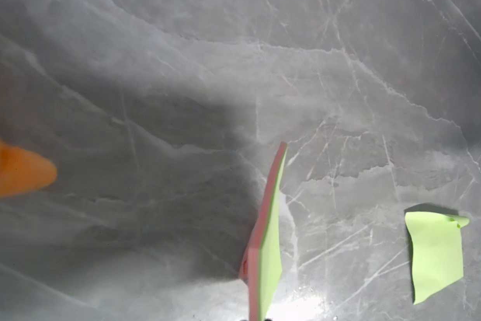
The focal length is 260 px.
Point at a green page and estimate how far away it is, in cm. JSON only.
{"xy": [432, 228], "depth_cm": 22.3}
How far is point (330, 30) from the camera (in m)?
0.175
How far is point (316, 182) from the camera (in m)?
0.171
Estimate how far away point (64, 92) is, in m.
0.113
